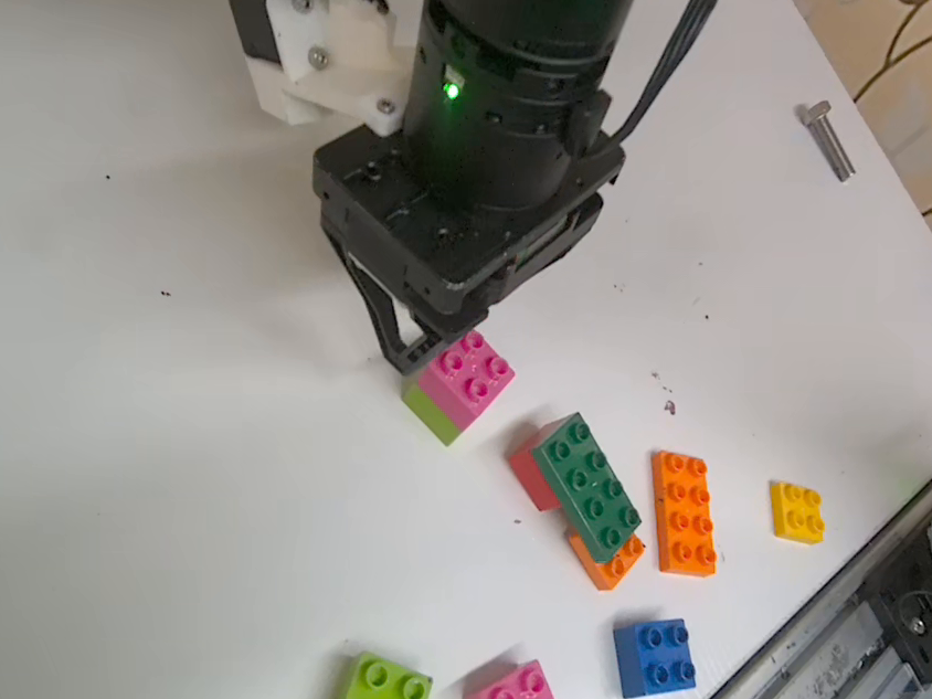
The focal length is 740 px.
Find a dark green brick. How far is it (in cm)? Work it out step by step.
Location: (600, 514)
Endpoints: (552, 430), (621, 548)
Size in pixels = √((621 - 552)² + (548 - 430)²) = 137 px
Real size ≈ 6.4 cm
Depth = focal length × real size / size in pixels = 740 × 6.4 / 137 = 34.6 cm
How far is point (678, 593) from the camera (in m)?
0.40
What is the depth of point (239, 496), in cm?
30.4
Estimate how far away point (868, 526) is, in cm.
49.0
